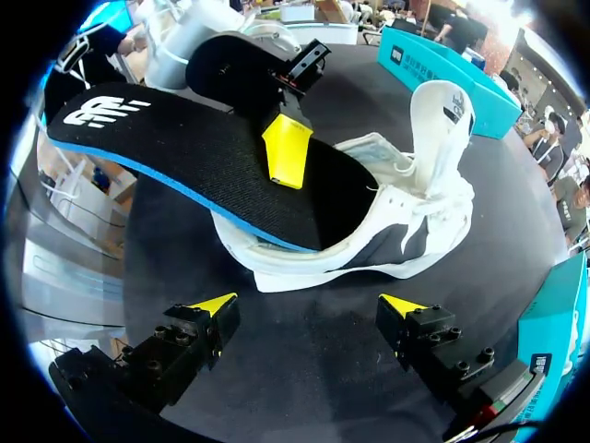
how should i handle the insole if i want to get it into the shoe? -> hold it gently so it doesn't crease, and slide the front end in first while keeping it flat.
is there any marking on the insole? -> yeah, there's a white striped logo printed near one end of it.
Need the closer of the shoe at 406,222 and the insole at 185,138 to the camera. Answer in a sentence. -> Checking the shoe at 406,222 against the insole at 185,138, the one with less depth is the insole.
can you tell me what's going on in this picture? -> a white shoe is sitting on a dark round table, with a black insole partly inside it and a yellow-tipped gripper right over the insole. there are teal boxes around the table edge, and a busy room with people in the background.
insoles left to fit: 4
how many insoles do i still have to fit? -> you've still got 4 insoles to fit.
